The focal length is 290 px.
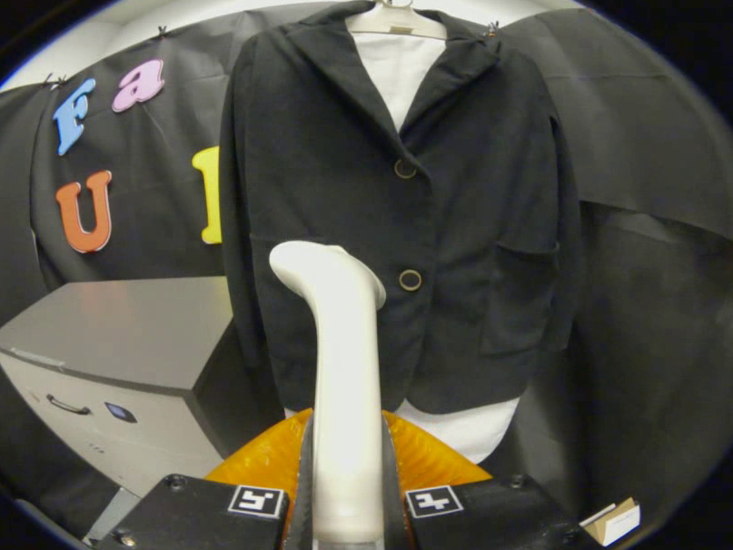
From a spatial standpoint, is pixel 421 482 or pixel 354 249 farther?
pixel 354 249

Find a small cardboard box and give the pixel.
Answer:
(614, 519)

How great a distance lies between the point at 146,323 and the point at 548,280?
1.729 feet

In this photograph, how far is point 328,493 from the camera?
76 millimetres

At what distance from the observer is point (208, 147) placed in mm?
651

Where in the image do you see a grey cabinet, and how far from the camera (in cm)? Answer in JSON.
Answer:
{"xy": [127, 355], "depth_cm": 24.5}

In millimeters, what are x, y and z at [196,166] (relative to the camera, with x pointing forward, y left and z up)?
(661, 464, 358)

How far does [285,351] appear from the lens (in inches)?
12.34

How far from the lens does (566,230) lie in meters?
0.316

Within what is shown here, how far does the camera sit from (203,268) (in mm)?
768

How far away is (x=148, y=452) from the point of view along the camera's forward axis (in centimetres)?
25.7

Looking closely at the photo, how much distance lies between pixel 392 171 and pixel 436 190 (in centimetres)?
5.0

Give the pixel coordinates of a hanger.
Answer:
(395,20)

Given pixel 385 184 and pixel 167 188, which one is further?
pixel 167 188

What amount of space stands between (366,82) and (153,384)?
0.413 metres

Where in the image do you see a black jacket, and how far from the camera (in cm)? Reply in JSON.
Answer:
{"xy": [391, 210], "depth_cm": 28.7}

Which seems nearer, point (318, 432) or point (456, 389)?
point (318, 432)

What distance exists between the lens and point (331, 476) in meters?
0.082

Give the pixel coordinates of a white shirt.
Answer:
[401, 68]

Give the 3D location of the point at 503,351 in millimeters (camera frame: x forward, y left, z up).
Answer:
(320, -170, -104)

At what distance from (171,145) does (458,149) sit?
2.593 ft

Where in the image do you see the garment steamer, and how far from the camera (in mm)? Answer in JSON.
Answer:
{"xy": [345, 383], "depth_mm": 117}

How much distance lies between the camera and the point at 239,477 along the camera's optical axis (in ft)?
0.218
